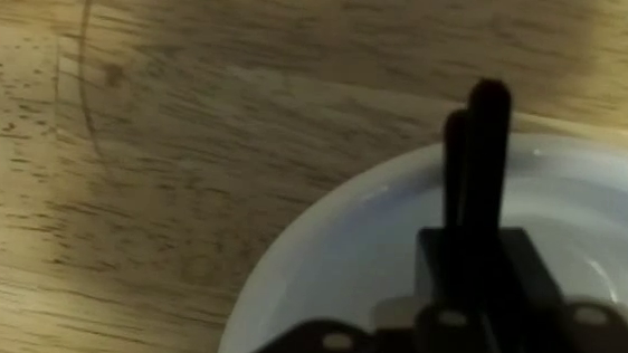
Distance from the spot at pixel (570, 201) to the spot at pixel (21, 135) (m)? About 0.139 meters, straight-line.
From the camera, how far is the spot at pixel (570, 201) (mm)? About 187 millimeters.
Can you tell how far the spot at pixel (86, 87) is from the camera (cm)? Its depth is about 20.8 centimeters.
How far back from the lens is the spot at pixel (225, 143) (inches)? 8.3 inches.
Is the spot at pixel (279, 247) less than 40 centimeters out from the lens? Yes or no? yes
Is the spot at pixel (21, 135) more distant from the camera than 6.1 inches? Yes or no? yes
